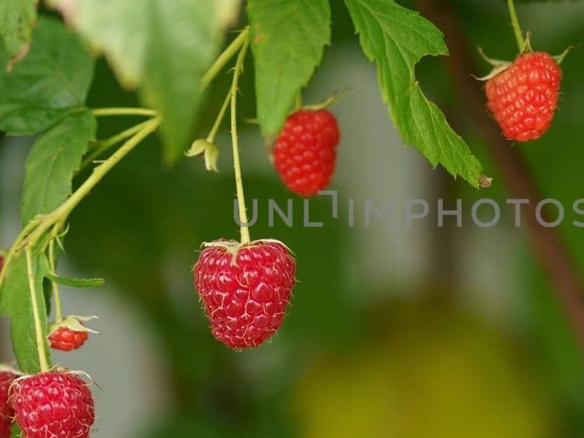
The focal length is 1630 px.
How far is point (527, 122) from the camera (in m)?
0.334
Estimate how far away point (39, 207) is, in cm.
31.9
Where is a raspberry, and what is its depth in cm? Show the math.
Pixel: (245, 289)
Endpoints: (241, 348), (248, 243)
Apparent size = √((248 − 241)² + (348 − 243)²) = 105 px
Physical size ≈ 2.1 cm
Distance = focal length × physical size / apparent size = 1630 × 2.1 / 105 = 32.6 cm
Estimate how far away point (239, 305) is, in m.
0.321
